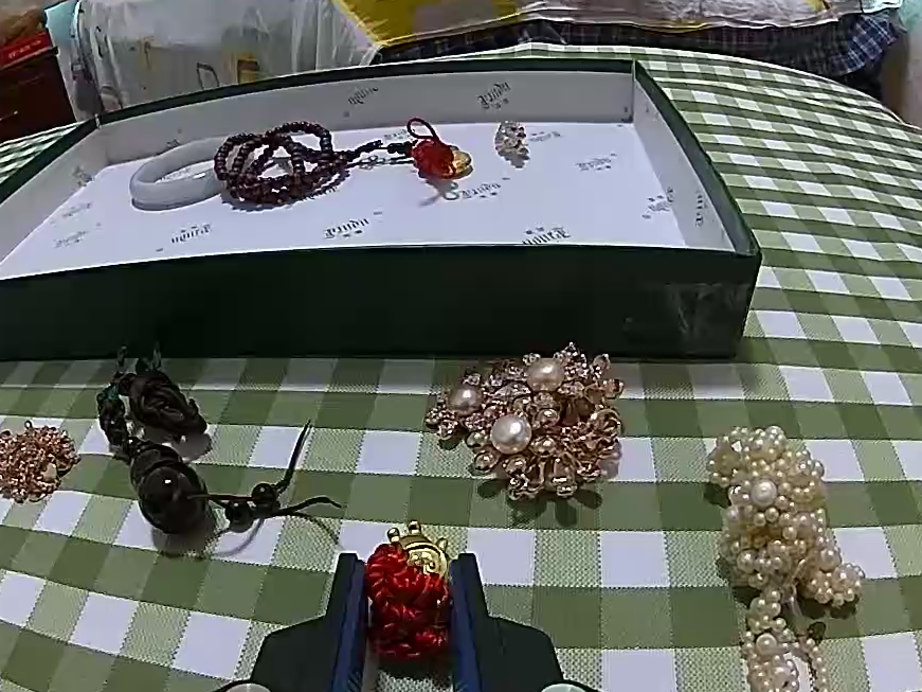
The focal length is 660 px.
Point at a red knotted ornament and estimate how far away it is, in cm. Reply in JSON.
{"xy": [408, 605], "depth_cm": 11.8}
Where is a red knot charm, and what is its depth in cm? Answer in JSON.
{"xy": [434, 155], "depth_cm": 27.4}
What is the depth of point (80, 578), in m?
0.143
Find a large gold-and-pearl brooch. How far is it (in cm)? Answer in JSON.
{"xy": [535, 414], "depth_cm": 15.0}
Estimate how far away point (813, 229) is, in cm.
22.4
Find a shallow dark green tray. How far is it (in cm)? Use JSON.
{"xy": [323, 308], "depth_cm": 18.0}
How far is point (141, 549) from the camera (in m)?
0.148
